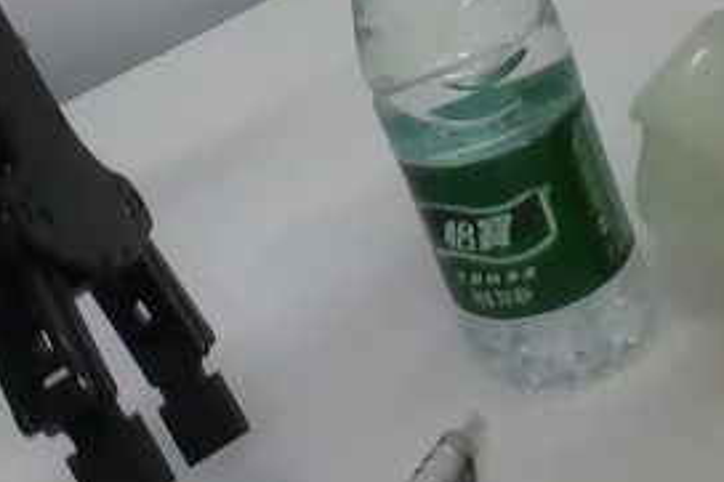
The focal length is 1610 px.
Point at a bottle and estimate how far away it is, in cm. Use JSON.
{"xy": [469, 70], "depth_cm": 44.6}
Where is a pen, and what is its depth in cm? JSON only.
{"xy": [445, 478], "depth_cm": 44.9}
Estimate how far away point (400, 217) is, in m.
0.613
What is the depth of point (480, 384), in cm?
49.7
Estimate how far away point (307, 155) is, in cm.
69.3
